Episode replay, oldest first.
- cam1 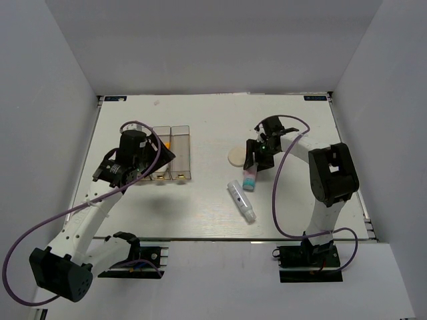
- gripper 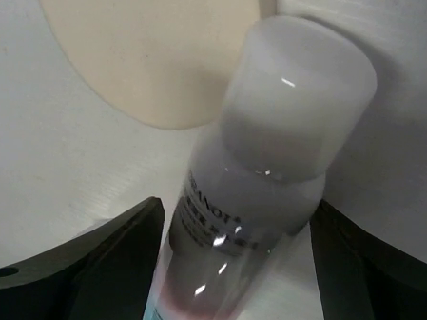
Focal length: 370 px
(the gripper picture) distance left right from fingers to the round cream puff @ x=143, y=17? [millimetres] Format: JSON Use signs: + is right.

{"right_mm": -29}

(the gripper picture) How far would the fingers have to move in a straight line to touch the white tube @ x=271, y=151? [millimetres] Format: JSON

{"answer_mm": 54}

